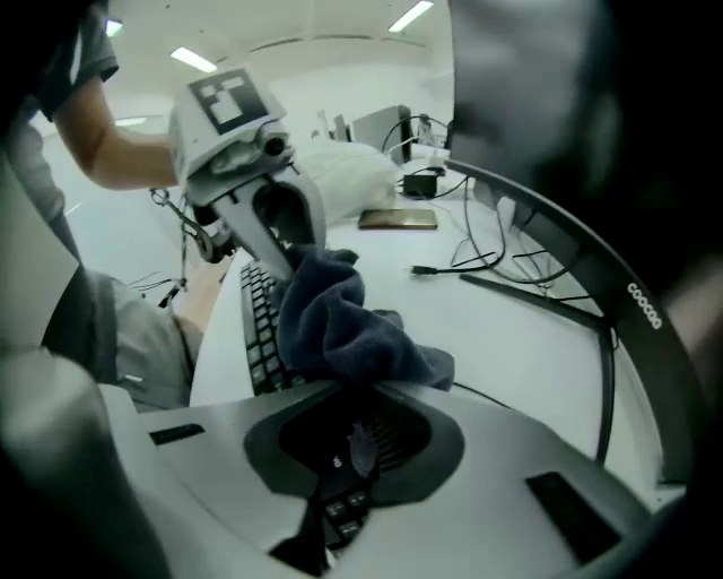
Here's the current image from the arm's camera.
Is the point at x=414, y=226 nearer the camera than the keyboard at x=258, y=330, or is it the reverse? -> the keyboard at x=258, y=330
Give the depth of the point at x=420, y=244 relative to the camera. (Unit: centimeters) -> 27.3 cm
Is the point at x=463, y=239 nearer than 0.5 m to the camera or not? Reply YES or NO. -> YES
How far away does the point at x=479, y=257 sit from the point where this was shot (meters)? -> 0.232 m
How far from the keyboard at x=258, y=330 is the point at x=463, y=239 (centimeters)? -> 34.3 cm
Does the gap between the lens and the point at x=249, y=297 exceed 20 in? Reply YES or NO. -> NO
